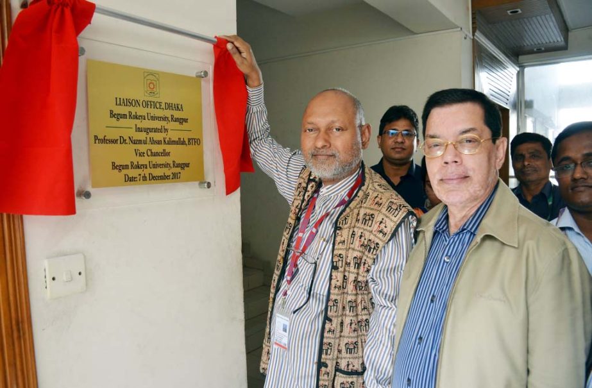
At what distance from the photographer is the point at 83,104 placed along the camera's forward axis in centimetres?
121

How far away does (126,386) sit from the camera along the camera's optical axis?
1.36m

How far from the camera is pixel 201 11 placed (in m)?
1.59

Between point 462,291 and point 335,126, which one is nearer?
point 462,291

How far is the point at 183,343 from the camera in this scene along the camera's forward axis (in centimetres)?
155

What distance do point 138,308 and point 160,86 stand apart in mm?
720

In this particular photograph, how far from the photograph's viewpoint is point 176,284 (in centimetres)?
152

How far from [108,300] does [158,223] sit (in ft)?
0.94

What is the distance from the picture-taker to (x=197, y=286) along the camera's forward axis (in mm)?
1598

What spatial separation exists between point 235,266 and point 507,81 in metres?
4.98

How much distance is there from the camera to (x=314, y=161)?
1.64 m

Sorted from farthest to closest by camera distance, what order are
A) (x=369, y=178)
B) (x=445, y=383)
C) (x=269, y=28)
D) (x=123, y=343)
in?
(x=269, y=28)
(x=369, y=178)
(x=123, y=343)
(x=445, y=383)

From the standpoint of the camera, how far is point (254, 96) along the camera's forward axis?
177 cm

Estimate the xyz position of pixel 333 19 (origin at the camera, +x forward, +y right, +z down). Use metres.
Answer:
(4.32, 0.38, -1.74)

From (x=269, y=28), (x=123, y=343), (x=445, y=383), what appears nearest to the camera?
(x=445, y=383)

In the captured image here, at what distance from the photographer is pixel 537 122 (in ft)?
19.9

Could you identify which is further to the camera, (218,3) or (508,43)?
(508,43)

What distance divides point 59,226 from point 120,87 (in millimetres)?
439

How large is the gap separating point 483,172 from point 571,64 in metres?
5.79

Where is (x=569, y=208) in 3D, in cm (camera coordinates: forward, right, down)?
(147, 93, 5)

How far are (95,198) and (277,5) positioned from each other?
346 centimetres

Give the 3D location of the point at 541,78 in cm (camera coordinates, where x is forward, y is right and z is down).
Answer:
(605, 342, -161)

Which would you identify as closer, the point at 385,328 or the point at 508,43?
the point at 385,328
